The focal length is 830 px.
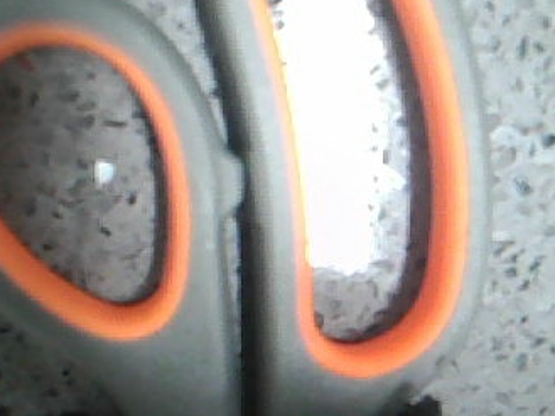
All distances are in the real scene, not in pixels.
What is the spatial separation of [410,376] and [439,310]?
0.010 meters

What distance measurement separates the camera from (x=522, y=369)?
0.436 feet

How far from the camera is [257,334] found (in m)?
0.121

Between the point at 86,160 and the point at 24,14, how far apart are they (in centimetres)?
2.1

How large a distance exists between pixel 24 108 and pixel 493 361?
0.081 meters

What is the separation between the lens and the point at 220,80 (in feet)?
0.389

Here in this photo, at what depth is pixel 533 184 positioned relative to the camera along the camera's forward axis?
129 mm

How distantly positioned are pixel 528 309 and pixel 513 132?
28 mm

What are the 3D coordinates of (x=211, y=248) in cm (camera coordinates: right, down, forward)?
(-0.9, 0.6, 11.5)

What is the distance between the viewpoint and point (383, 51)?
4.83 inches

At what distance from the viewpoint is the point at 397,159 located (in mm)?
125

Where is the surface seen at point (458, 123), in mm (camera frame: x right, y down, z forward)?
(26, -12, 120)

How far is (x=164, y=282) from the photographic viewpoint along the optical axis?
0.379ft

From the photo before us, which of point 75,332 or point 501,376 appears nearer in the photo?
point 75,332

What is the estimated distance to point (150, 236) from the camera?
0.121 meters

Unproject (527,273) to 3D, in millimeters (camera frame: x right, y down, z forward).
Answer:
(39, 10, 131)

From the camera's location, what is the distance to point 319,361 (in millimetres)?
120

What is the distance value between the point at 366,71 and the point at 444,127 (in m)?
0.014

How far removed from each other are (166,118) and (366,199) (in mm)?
33
